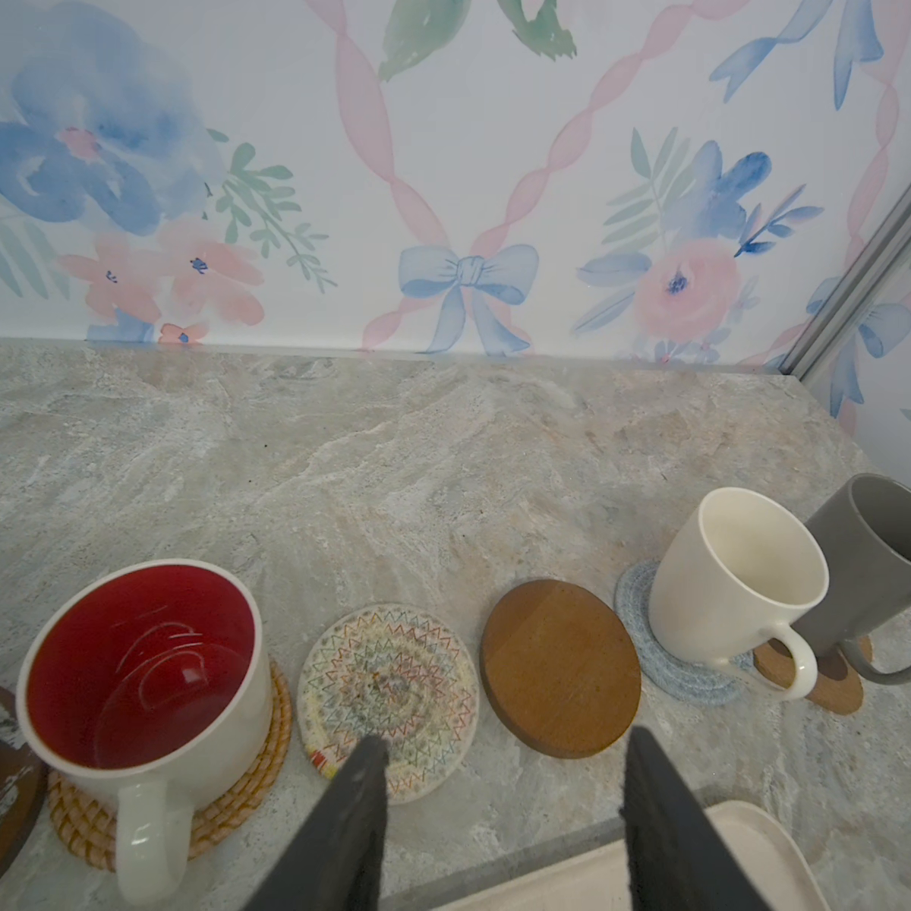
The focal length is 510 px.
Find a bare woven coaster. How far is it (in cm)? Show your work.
Pixel: (386, 693)
Edges: (302, 665), (475, 731)
Span in pixels = √((475 − 302)² + (731 − 665)²) = 185 px
Actual span ≈ 10.7 cm
Depth = focal length × actual span / span in pixels = 510 × 10.7 / 185 = 29.5 cm
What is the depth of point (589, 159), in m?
0.469
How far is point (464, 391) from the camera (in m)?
0.504
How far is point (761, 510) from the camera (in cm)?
34.1
